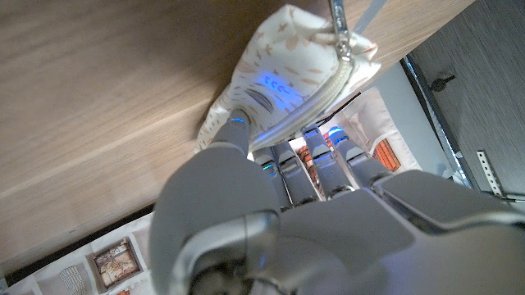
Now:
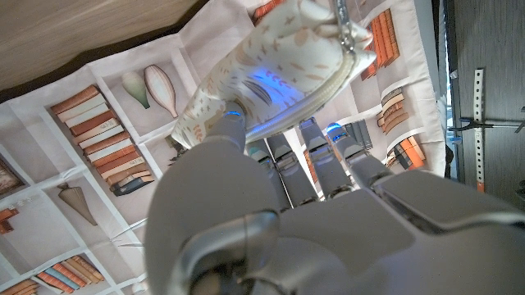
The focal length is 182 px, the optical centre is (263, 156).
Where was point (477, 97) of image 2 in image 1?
[489, 174]
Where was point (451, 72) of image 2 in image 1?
[456, 152]
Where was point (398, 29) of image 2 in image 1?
[395, 149]
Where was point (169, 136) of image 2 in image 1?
hidden
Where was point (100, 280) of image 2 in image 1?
out of view
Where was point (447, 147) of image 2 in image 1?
hidden
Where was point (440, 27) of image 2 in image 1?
[433, 119]
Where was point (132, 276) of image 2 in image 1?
out of view
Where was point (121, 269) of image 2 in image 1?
out of view
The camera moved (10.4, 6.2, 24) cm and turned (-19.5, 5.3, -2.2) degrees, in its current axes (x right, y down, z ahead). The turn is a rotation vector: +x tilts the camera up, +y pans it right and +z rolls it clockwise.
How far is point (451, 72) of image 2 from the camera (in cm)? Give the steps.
Same point in image 1: (456, 152)
Lens distortion: small, but non-square pixels can throw off triangulation
Depth by eye ≈ 129.4 cm
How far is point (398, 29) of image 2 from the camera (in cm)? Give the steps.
Same point in image 1: (395, 149)
Lens distortion: small, but non-square pixels can throw off triangulation
Depth by eye ≈ 50.8 cm
